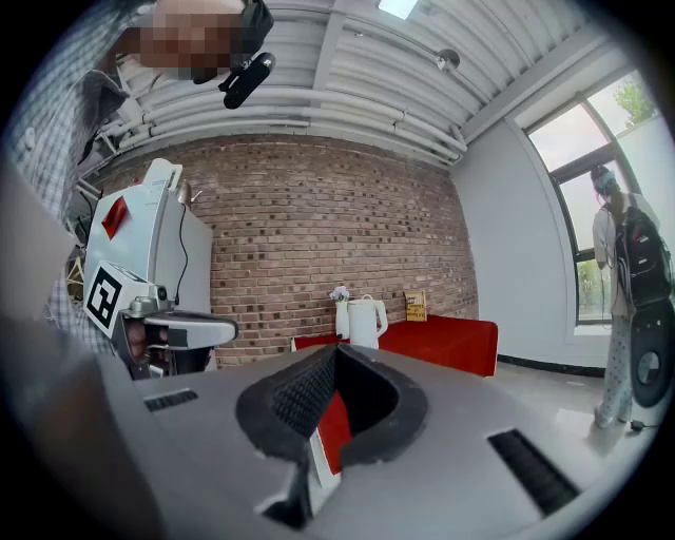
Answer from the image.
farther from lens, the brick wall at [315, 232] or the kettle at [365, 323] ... the brick wall
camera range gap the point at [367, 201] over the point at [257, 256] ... 290 mm
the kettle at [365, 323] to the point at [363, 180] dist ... 1239 mm
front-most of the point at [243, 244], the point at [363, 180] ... the point at [243, 244]
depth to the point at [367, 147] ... 1441 mm
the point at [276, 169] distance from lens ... 1145 mm
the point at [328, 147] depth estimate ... 1310 mm
